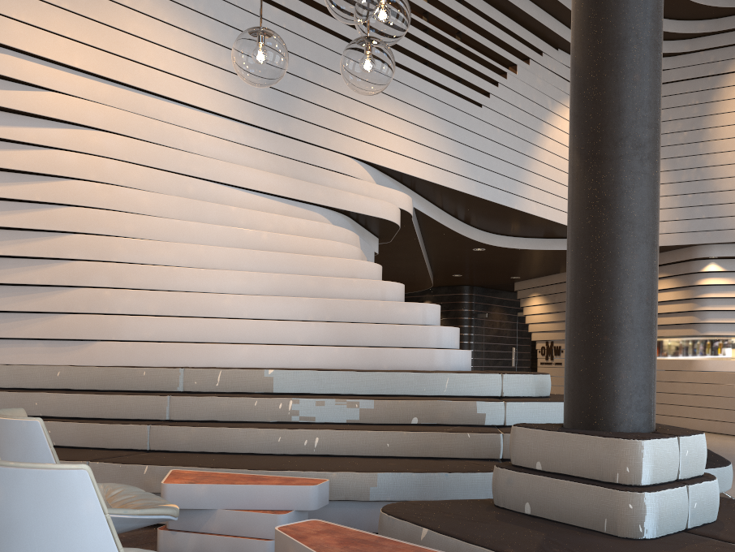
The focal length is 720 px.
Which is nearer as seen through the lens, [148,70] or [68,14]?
[68,14]

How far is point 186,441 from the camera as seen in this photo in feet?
14.5

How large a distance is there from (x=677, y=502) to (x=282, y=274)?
3458 millimetres

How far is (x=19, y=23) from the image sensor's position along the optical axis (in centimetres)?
472

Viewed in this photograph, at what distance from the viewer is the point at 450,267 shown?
1319cm

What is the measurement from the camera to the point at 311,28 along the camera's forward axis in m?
6.59

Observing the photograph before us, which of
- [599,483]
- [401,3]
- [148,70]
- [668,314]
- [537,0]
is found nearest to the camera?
[401,3]

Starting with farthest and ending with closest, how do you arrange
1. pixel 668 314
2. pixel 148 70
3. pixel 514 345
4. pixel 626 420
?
pixel 514 345
pixel 668 314
pixel 148 70
pixel 626 420

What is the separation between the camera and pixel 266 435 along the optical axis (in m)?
4.38

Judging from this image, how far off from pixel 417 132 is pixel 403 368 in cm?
323

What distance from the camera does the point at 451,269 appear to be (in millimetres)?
13416

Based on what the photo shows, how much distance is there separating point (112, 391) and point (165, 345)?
48 centimetres

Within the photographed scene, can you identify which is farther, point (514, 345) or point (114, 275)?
point (514, 345)

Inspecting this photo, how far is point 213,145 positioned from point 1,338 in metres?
2.12

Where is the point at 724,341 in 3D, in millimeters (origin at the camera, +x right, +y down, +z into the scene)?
(5473, 996, 10835)

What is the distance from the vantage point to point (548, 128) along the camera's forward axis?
966 centimetres

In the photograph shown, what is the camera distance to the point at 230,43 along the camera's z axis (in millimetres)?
5930

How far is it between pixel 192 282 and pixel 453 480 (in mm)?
2407

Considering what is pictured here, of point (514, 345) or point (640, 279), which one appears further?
point (514, 345)

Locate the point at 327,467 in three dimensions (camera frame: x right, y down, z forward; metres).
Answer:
(-0.23, 1.08, 3.93)

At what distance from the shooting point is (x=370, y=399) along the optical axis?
15.3 feet

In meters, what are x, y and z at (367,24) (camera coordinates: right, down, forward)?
(0.00, -0.72, 2.16)

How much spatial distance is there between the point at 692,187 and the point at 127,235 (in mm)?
8175
